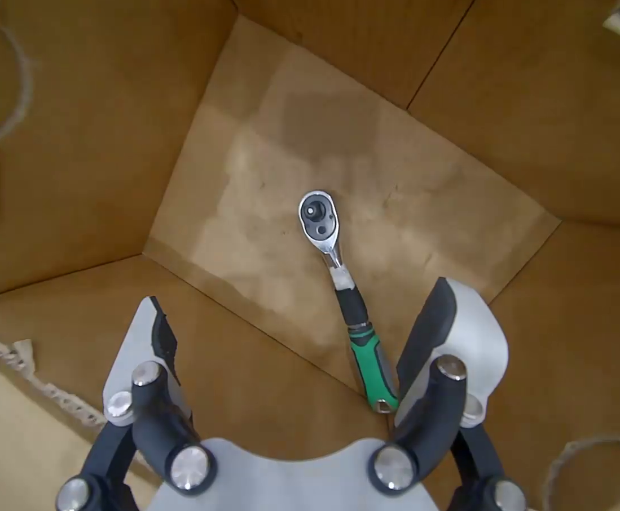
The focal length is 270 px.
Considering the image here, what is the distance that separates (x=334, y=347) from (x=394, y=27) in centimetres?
22.9

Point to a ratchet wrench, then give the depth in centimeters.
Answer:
[342,287], 22.1 centimeters

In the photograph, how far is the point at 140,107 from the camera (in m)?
0.173

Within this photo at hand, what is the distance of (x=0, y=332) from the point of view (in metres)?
0.133

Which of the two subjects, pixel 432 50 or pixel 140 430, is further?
pixel 432 50

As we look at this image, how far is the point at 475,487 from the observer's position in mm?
65

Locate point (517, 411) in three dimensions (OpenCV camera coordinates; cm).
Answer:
(11.9, 9.0, 14.7)

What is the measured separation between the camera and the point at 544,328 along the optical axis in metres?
0.165

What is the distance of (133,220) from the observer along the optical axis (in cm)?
22.6

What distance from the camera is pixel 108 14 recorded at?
0.125 meters

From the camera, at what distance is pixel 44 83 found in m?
0.117

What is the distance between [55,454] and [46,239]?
0.402 ft

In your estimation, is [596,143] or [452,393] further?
[596,143]

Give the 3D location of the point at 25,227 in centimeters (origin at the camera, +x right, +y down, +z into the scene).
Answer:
(-16.1, -1.6, 14.6)

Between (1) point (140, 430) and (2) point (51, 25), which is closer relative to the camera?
(1) point (140, 430)

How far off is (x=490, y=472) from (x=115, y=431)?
0.105m

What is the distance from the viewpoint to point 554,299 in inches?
6.72
